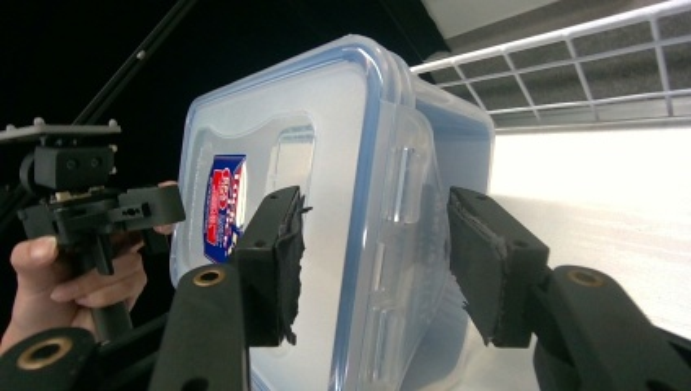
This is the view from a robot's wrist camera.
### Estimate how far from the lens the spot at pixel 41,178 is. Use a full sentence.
The spot at pixel 41,178 lies at roughly 0.248 m from the camera.

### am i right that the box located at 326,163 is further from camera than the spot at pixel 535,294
yep

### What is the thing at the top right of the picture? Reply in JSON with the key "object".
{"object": "white wire rack"}

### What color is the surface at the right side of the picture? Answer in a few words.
White.

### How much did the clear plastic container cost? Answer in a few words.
Can't tell from the photo.

